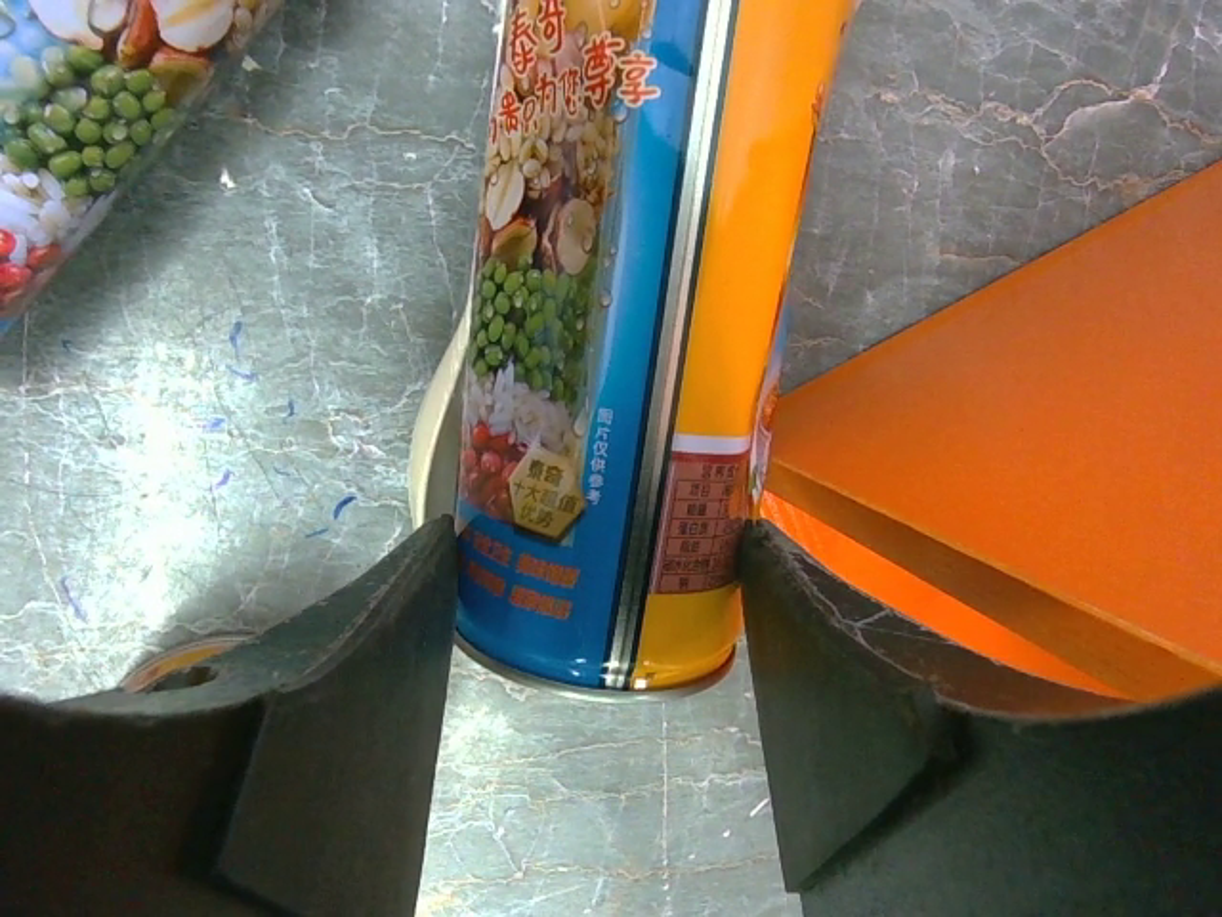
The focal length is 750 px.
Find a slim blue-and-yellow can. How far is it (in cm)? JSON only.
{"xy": [655, 123], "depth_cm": 11.7}
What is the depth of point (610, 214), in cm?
12.1
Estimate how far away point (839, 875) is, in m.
0.088
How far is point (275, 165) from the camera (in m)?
0.162
